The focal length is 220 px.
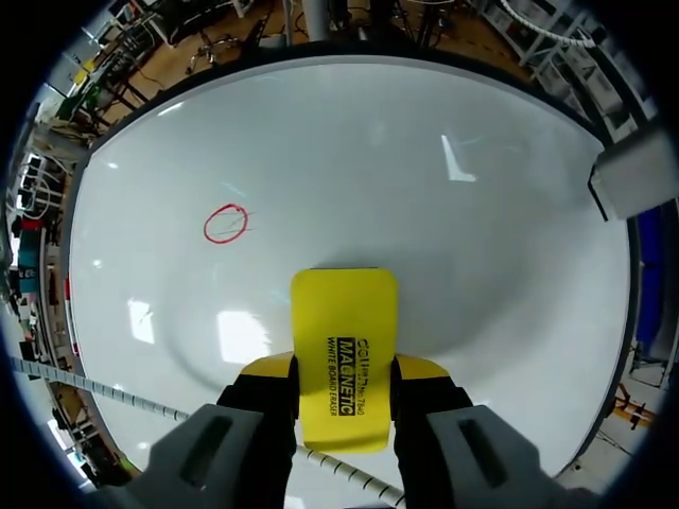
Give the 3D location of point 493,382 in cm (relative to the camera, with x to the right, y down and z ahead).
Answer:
(10.9, 9.0, 11.8)

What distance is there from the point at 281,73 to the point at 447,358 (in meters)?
0.254

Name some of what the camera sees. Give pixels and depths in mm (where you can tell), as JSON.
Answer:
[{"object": "small hand-drawn red ring", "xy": [225, 223]}, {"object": "flat yellow plastic eraser", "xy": [347, 351], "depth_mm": 95}]

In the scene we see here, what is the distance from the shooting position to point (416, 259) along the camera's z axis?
12.6cm

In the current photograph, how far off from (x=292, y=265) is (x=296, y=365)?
0.057 m

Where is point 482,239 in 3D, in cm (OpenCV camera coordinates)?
(8.9, -1.3, 12.5)

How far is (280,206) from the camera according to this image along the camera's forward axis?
0.130m

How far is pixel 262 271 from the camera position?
0.128 meters

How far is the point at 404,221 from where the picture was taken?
0.417 feet

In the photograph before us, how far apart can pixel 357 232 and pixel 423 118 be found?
0.328 feet

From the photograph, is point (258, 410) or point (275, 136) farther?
point (275, 136)

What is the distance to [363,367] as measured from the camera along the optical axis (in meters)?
0.094

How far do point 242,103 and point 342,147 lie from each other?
0.101 meters

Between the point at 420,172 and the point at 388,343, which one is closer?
the point at 388,343

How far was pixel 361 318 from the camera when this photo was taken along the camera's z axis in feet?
0.320

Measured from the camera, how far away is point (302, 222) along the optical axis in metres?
0.129

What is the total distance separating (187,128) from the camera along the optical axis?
0.455ft

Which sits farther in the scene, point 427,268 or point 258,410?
point 427,268
